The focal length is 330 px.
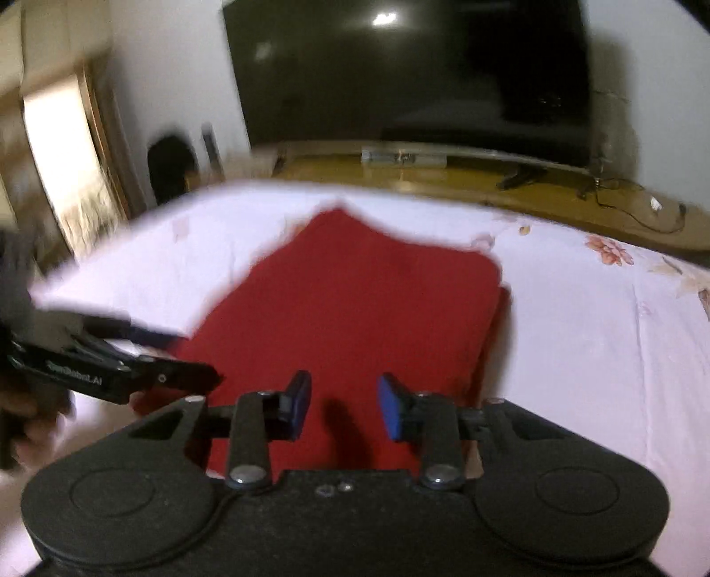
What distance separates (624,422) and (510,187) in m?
0.666

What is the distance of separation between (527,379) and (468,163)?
30.78 inches

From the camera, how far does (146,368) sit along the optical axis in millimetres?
163

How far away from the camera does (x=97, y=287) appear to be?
0.360 metres

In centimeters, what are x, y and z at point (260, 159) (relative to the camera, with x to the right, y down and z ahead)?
(-38.8, -60.5, 124.1)

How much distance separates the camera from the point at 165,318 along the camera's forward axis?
11.23 inches

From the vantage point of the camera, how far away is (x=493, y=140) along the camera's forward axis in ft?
2.269

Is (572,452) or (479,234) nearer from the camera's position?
(572,452)

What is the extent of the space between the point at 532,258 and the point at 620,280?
0.096 m

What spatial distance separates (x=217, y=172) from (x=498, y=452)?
1469 mm

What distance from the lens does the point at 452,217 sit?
1.239 ft

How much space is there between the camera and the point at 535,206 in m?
0.596

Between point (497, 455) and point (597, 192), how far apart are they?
0.863m

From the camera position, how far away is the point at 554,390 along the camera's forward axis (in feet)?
0.569

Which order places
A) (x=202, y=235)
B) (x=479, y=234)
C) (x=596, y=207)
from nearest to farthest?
(x=479, y=234) < (x=202, y=235) < (x=596, y=207)

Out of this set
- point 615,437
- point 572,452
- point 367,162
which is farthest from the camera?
point 367,162

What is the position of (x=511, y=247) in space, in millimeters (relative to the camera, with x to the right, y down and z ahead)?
(163, -58, 306)

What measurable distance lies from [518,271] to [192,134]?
1.995 m

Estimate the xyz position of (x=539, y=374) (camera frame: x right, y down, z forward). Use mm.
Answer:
(121, 46, 185)

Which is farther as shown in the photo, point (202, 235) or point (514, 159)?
point (514, 159)

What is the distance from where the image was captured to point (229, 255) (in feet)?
1.201

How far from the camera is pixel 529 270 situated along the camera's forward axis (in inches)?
10.69

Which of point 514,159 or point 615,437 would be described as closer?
point 615,437
